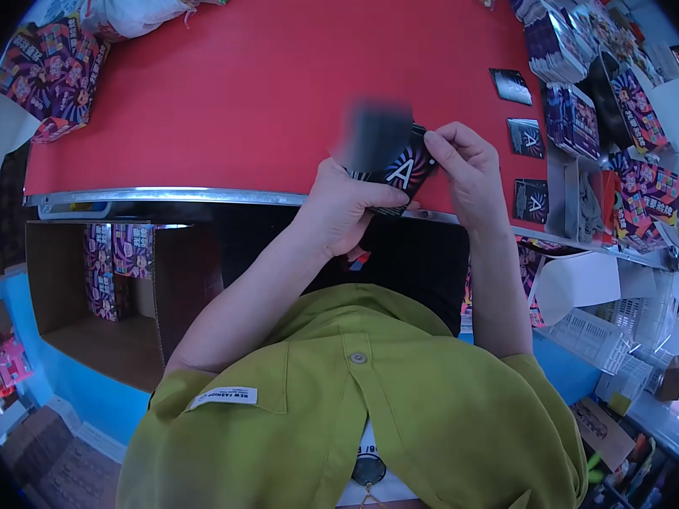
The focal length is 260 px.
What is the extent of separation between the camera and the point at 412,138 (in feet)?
0.713

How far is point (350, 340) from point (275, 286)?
0.283ft

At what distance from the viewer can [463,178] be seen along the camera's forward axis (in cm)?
20.8

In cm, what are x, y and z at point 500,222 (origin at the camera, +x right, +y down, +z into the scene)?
(15.5, -3.1, 21.6)

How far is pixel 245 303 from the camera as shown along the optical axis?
0.242 metres

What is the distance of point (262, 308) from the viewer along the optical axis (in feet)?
0.801

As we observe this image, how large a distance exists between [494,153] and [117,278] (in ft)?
3.211

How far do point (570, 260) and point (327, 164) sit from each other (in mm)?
821

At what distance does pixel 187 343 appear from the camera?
0.801 feet

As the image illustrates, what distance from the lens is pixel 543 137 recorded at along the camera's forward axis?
0.312 m

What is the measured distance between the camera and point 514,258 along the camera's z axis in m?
0.234

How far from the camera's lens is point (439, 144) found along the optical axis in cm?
20.8

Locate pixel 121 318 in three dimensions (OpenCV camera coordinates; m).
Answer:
(-0.808, 0.235, 0.694)

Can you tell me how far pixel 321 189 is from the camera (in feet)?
0.765

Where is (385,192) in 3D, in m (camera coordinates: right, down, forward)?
(0.041, -0.056, 0.226)
